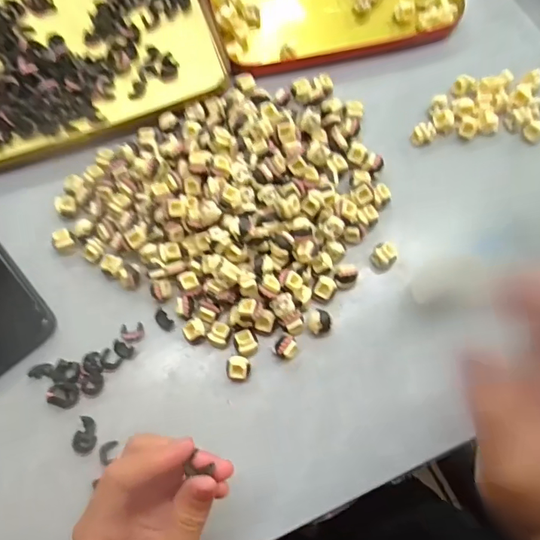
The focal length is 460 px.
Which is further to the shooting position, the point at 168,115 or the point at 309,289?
the point at 168,115

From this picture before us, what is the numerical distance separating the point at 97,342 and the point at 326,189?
197 millimetres

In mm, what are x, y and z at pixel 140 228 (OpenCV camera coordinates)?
(-94, -28, 331)

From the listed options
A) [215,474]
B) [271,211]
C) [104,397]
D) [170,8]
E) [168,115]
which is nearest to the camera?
[215,474]

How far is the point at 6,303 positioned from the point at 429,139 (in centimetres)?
33.5

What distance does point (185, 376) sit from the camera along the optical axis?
0.312 m

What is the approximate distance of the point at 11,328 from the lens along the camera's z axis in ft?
1.017

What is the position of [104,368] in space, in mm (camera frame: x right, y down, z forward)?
(-115, 69, 307)

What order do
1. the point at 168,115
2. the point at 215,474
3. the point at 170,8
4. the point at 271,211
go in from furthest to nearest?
the point at 170,8 > the point at 168,115 > the point at 271,211 > the point at 215,474

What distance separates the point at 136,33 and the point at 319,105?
0.553 ft

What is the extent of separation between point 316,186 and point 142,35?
8.16 inches

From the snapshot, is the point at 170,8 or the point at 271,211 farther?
the point at 170,8

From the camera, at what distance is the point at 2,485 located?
281mm

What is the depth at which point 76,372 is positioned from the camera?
11.95 inches

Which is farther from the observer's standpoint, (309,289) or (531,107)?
(531,107)

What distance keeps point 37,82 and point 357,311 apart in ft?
1.015

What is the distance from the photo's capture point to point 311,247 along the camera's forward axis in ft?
1.055

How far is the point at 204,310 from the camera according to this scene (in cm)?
31.5

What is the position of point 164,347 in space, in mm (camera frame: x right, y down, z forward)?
(-75, 55, 317)

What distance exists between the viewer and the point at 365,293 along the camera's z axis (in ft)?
1.117

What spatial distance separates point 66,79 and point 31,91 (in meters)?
0.029

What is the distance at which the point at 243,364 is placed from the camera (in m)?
0.303

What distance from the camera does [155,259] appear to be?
1.065 ft
